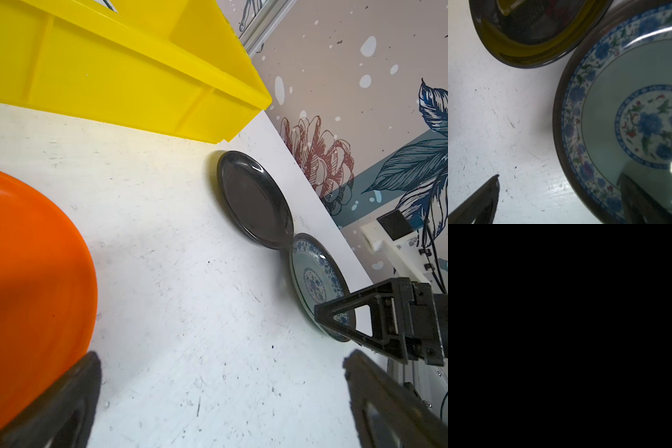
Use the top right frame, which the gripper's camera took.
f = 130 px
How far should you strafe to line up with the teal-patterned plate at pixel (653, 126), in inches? Right 2.5 inches.
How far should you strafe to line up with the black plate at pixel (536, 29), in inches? Left 0.9 inches.
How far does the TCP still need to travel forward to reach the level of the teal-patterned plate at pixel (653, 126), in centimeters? 1.0 centimeters.
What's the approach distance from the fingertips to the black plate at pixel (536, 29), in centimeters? 7.3 centimeters.
